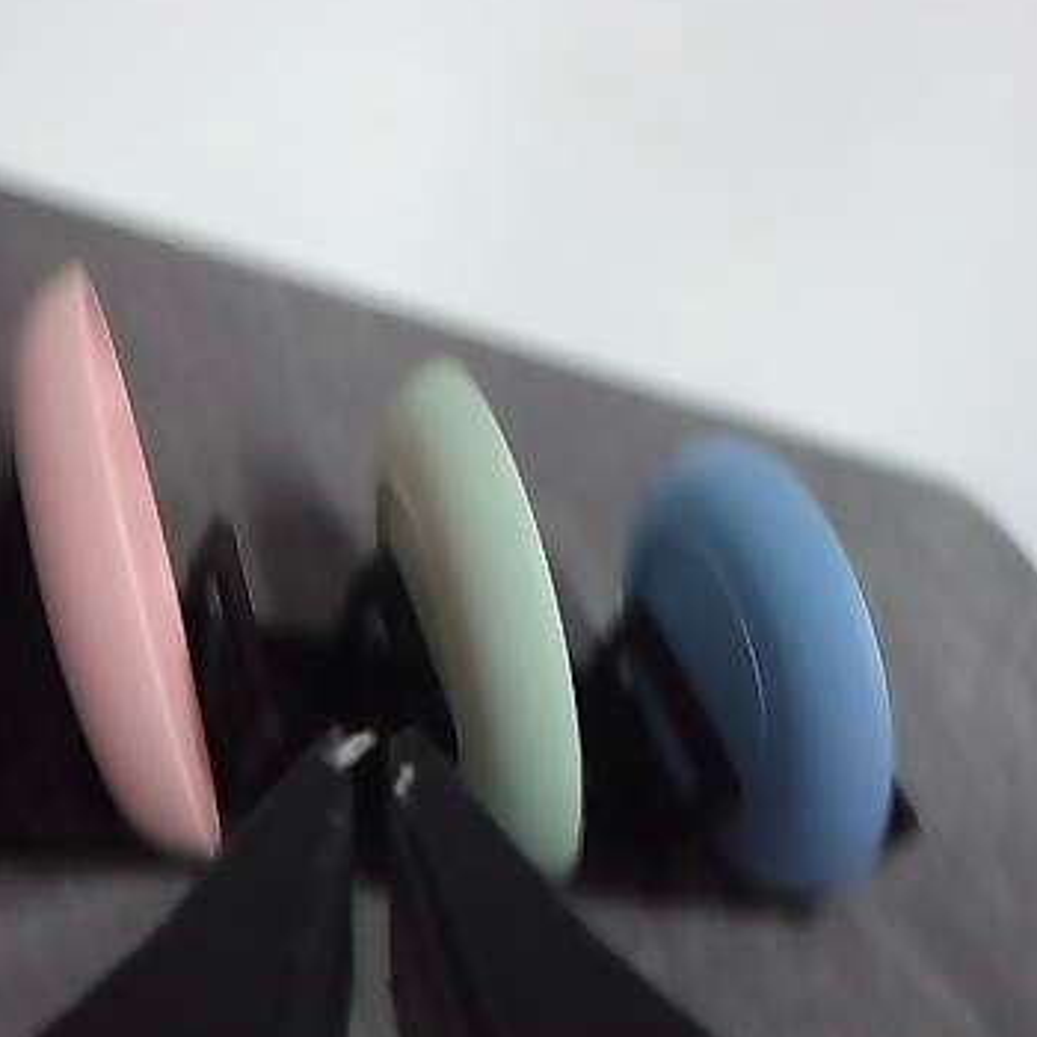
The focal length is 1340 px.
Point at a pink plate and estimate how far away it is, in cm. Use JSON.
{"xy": [102, 558], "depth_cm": 35.1}
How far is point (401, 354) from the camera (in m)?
0.860
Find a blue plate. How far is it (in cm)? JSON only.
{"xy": [742, 573], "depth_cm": 50.6}
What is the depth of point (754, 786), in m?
0.522
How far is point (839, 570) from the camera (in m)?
0.490
